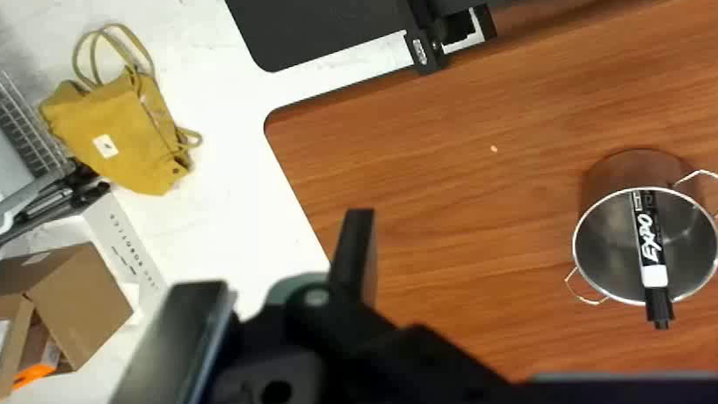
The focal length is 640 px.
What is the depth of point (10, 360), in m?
1.80
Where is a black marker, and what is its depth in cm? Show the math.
Pixel: (649, 239)
Edge pixels: (642, 190), (662, 328)
Size in pixels = sqrt((662 - 642)**2 + (328 - 190)**2) = 139 px
Actual size ~ 9.4 cm
Depth = focal length * actual size / size in pixels = 640 * 9.4 / 139 = 43.3 cm
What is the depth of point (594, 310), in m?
0.57
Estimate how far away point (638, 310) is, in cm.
55.5
